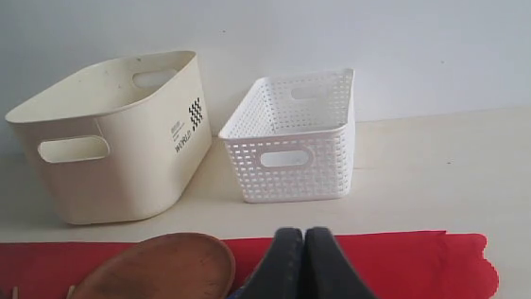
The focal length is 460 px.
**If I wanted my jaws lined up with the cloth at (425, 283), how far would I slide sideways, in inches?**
About 4.0 in to the right, I think.

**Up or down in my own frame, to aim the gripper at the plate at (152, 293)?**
The gripper should go down.

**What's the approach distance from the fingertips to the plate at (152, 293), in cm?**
24.2 cm along the approach axis.

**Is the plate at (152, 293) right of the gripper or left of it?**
It's left for the plate at (152, 293).

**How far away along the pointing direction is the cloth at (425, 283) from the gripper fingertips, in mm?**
Looks like 207 mm.

